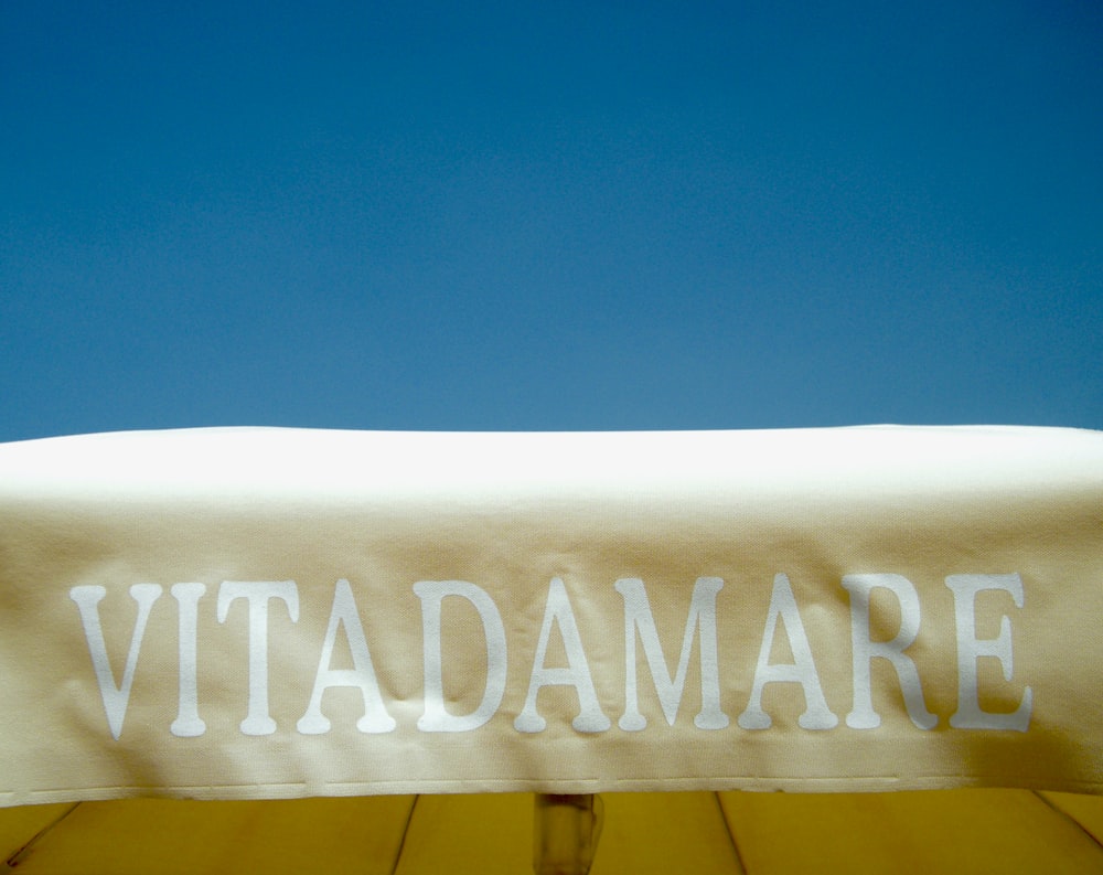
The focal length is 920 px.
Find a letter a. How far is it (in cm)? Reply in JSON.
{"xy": [786, 671], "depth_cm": 62.6}
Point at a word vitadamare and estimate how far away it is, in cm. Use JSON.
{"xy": [573, 647], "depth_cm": 62.3}
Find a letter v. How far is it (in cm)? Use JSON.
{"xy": [99, 646], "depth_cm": 62.1}
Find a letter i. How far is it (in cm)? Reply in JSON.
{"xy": [188, 661], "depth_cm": 62.3}
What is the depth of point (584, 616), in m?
0.620
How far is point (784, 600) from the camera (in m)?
0.623
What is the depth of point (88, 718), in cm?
62.3
